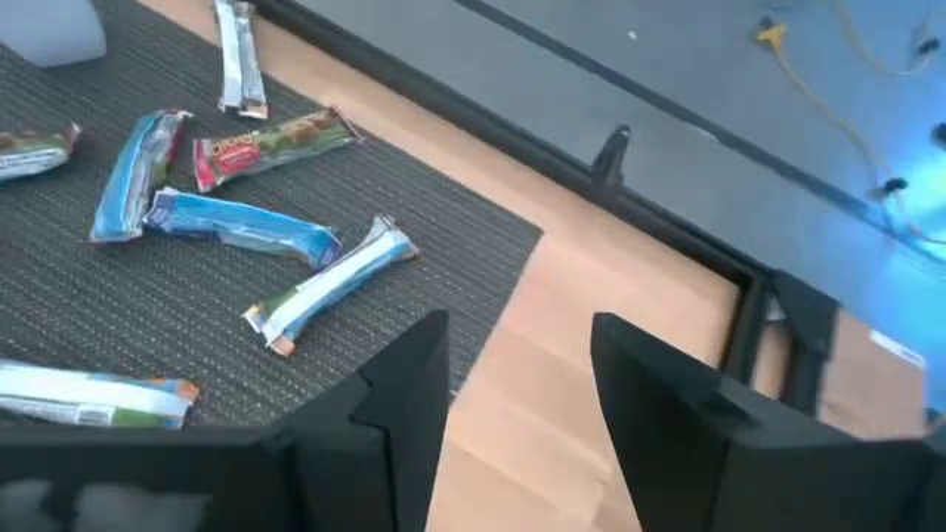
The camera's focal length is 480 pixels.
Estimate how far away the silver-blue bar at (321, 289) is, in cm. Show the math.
Real span ≈ 12.4 cm
Endpoints: (263, 335), (400, 230)
Span in pixels = √((400 − 263)² + (335 − 230)²) = 173 px
Distance = focal length × real span / span in pixels = 480 × 12.4 / 173 = 34.4 cm
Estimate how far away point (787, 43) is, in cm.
216.7
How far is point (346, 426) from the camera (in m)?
0.06
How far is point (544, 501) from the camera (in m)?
0.32
